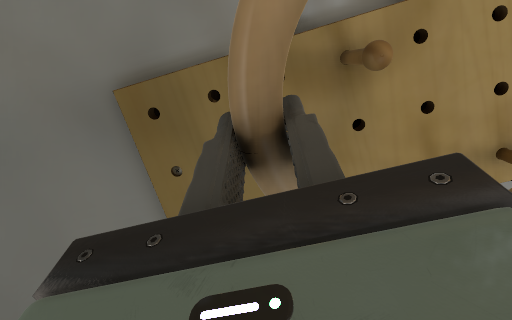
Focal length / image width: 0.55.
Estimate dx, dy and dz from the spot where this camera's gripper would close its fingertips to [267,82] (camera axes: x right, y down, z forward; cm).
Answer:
(0.1, -1.0, -5.3)

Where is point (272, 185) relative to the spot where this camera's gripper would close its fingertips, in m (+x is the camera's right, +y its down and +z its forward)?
(0.005, 0.039, -0.024)

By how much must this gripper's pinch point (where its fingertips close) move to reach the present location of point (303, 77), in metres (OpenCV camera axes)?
(0.051, -0.071, 0.149)

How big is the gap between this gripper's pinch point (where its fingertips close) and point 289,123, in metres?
0.046

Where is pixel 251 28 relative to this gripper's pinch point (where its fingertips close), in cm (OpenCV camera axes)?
(-0.6, -3.0, -6.4)

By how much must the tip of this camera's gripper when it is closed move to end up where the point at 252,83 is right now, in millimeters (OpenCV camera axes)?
(-6, -10, -53)

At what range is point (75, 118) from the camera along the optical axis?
0.397m

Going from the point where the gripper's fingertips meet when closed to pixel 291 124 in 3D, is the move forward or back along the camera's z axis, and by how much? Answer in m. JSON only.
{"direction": "back", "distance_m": 0.046}

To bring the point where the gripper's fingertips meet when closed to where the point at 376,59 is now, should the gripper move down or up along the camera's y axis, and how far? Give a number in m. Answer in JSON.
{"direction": "up", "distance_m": 0.052}

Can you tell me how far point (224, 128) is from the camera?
0.158 m

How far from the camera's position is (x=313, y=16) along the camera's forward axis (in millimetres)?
339

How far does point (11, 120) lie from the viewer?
1.325 feet

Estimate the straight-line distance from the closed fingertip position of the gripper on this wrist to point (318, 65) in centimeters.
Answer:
18.0

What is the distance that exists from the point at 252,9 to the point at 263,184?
0.289 feet

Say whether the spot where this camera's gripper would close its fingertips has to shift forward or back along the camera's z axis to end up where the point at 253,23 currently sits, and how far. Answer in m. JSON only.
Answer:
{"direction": "back", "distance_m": 0.065}

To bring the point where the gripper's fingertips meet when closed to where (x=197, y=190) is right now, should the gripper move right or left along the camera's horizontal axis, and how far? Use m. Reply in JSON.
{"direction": "left", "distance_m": 0.027}

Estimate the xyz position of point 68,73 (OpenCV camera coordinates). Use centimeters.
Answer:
(-24.8, -11.4, 37.8)

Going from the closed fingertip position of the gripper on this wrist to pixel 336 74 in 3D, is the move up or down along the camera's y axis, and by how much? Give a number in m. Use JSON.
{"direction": "up", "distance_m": 0.074}

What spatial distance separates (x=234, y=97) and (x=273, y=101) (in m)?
0.019

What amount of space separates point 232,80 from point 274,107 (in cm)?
2.4
